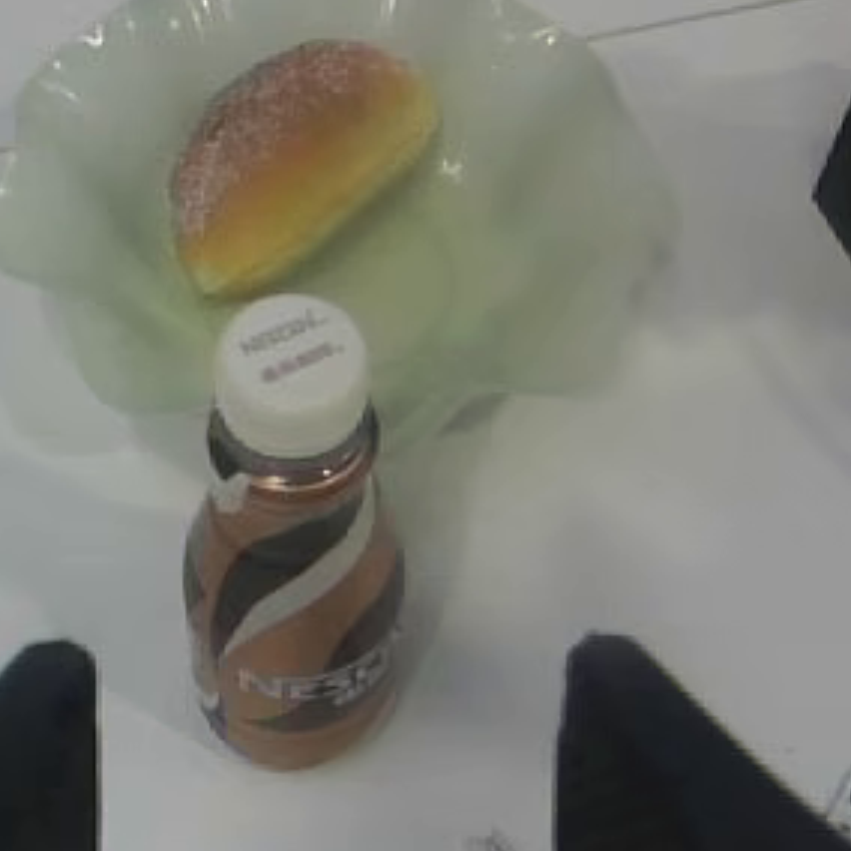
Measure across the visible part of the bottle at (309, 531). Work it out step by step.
Real size ~ 4.7 cm
Edge pixels: (190, 531), (391, 531)
Size in the image = 391 - 190 = 201 px
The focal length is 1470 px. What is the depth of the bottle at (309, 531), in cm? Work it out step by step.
Depth = focal length * real size / size in the image = 1470 * 4.7 / 201 = 34.4 cm
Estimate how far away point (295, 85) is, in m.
0.483
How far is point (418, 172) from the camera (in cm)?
53.2
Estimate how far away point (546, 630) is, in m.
0.442
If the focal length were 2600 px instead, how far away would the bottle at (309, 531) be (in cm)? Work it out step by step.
Depth = focal length * real size / size in the image = 2600 * 4.7 / 201 = 60.8 cm
